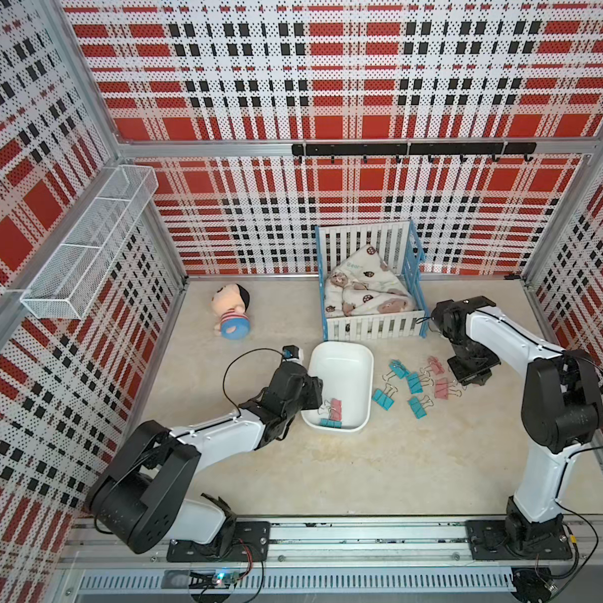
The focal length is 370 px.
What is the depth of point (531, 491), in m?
0.619
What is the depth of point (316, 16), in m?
0.728
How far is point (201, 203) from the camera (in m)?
1.068
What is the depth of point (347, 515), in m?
0.785
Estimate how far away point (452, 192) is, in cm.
104.8
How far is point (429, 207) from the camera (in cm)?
109.3
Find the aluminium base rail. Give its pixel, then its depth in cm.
(310, 557), 74.2 cm
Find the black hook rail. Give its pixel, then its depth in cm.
(497, 151), 89.9 cm
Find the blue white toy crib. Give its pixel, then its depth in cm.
(372, 286), 117.5 cm
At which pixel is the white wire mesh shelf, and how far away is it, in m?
(65, 287), 0.696 m
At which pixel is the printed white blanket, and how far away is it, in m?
(363, 285), 1.185 m
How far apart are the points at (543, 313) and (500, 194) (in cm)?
42.2
